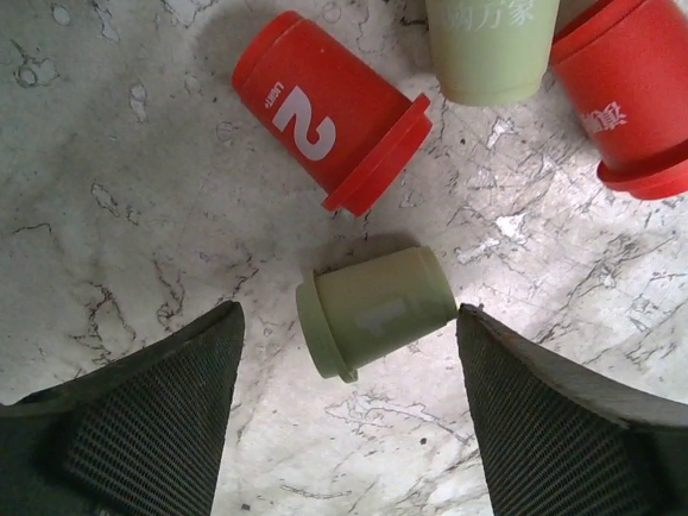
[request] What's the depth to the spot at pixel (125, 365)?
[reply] Maybe 9.4 cm.
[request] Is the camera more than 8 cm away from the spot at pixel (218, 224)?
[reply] Yes
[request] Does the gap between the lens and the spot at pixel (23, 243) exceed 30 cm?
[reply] No
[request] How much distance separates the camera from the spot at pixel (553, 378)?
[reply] That's 8.5 cm.
